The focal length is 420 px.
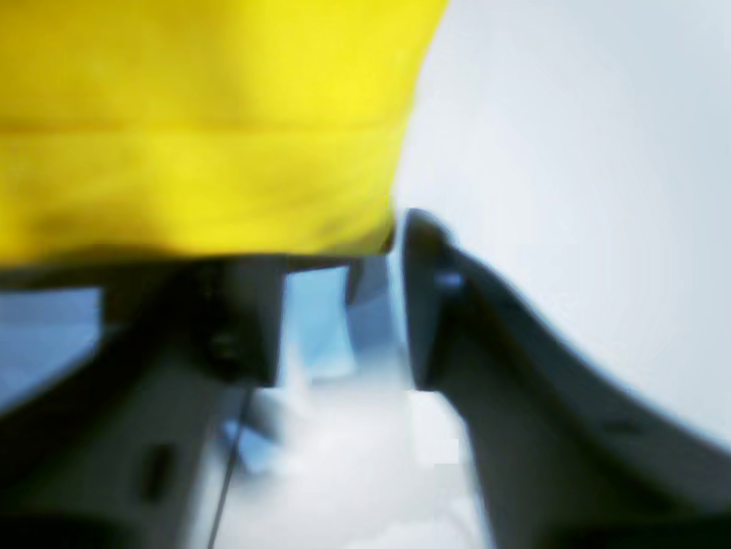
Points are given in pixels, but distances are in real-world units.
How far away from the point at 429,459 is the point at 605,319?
0.269ft

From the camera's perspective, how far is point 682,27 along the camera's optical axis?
156 mm

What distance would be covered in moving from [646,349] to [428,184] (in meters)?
0.110

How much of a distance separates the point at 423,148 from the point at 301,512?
0.115 meters

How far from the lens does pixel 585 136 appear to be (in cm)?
14.6

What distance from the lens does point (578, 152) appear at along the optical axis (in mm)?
146

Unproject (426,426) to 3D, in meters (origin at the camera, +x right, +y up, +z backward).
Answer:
(0.019, -0.049, -0.135)

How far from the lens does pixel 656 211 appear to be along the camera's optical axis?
0.160 meters

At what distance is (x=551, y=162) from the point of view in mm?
143

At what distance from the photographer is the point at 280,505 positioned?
0.398ft

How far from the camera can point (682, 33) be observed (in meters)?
0.156

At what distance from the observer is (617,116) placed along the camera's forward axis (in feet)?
0.492

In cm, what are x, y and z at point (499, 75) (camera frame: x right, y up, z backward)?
(4.1, 6.2, -13.3)

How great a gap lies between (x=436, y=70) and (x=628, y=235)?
9.3 cm

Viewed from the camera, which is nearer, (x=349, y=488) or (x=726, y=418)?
(x=349, y=488)

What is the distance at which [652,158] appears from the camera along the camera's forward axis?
0.157 m

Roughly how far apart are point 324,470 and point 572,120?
0.454 feet

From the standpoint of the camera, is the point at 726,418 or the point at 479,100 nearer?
the point at 479,100

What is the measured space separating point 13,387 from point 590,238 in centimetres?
17.9

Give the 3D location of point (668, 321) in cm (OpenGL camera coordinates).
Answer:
(11.7, -1.8, -16.8)
